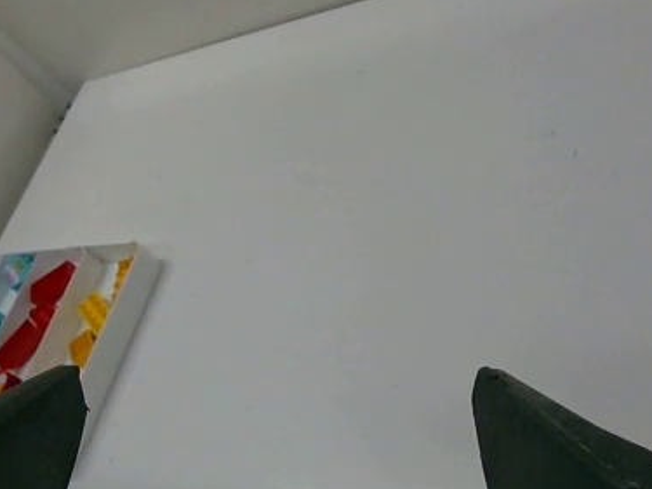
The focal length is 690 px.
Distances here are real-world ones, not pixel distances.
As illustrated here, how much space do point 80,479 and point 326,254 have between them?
340 mm

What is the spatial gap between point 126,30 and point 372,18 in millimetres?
412

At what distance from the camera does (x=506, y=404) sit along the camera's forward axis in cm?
12.4

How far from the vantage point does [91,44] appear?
1.119 meters

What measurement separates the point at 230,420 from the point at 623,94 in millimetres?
475

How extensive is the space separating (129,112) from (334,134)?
414 millimetres

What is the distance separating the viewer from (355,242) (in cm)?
69.1

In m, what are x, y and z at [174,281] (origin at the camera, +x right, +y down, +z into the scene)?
(-0.175, 0.043, 0.783)

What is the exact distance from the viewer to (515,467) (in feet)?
0.387

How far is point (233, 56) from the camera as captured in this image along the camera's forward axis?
1013mm

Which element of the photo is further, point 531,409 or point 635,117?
point 635,117

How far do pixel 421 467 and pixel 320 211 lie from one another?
0.311 meters

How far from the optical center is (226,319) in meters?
0.709

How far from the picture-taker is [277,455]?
0.587 meters

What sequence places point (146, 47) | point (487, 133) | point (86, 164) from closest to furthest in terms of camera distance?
point (487, 133), point (86, 164), point (146, 47)

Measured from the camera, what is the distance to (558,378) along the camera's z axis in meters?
0.517

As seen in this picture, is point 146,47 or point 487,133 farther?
point 146,47

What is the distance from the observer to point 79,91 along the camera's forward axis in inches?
48.27

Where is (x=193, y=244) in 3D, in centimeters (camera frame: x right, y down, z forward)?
(-15.6, 0.1, 80.5)

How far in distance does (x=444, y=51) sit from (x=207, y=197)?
1.072 ft

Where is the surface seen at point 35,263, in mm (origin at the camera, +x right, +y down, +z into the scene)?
(-379, 25, 876)

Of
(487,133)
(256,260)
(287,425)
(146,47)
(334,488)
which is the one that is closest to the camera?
(334,488)

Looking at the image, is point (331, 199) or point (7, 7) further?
point (7, 7)
